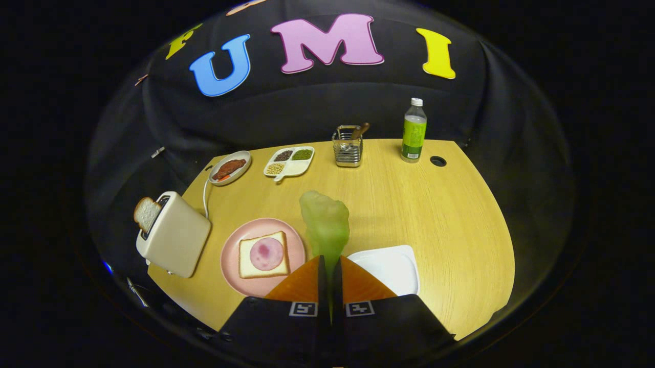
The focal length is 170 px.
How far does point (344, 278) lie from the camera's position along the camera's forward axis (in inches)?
4.03

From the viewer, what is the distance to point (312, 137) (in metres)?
0.67

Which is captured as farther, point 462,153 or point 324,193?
point 462,153

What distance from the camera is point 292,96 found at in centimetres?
52.7

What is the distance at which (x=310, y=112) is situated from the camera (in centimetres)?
58.0

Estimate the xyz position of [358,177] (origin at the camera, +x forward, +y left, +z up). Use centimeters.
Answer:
(45.4, -7.2, 4.3)

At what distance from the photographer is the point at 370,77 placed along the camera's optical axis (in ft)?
1.50

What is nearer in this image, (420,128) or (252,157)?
(420,128)

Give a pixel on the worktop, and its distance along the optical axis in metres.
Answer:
(409, 204), 0.356 metres

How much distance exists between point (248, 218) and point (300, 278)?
357mm

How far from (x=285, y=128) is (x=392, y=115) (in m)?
0.44

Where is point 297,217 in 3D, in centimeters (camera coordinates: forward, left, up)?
(37.9, 8.1, -7.1)

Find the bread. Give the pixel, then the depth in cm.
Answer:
(263,254), 28.1 cm

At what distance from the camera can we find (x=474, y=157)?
0.66m

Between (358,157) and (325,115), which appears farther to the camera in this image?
(325,115)

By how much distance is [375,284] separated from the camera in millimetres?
91

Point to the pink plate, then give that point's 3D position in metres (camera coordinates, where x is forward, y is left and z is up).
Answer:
(230,255), at (0.298, 0.227, -0.167)

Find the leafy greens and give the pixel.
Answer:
[324,230]

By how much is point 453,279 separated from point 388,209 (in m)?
0.23

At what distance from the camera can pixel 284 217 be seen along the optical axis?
384 millimetres

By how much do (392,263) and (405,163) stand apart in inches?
13.56

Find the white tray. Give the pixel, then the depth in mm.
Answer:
[391, 266], 253 mm
